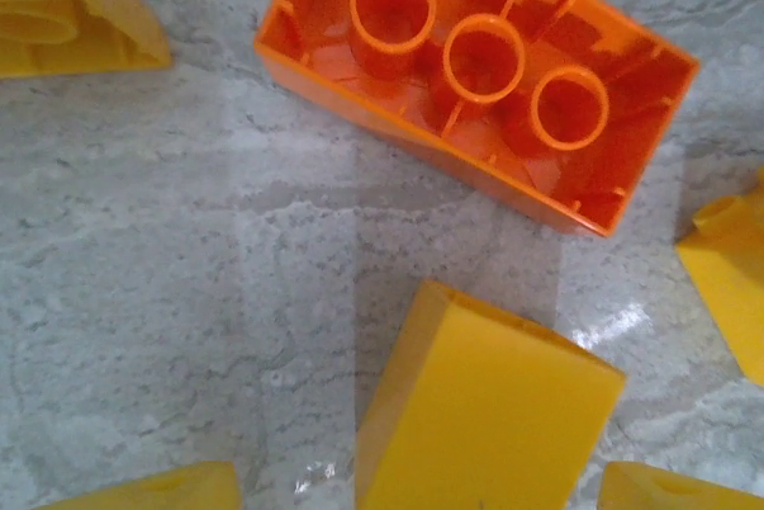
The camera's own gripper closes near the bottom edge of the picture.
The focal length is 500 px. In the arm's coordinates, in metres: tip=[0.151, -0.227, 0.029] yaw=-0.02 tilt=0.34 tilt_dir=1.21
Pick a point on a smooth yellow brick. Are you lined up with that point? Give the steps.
Smooth yellow brick: pixel (488, 442)
Spot straight below the gripper: (418, 489)
Gap right in the picture ~ 0.010 m
Gap up in the picture ~ 0.015 m
Picture right, in the arm's axes = (cos(yaw), sin(yaw)) = (cos(-0.02), sin(-0.02)) = (1.000, -0.020)
Picture up, in the arm's axes = (-sin(yaw), cos(yaw)) = (0.020, 1.000)
Move = gap right * picture right + gap up * picture up = 0.010 * (1.000, -0.020) + 0.015 * (0.020, 1.000) = (0.010, 0.015) m
New position = tip + move = (0.151, -0.227) + (0.010, 0.015) = (0.161, -0.212) m
Length of the move = sqrt(0.010**2 + 0.015**2) = 0.018 m
Lined up (within 0.02 m)? 0.018 < 0.02, so yes
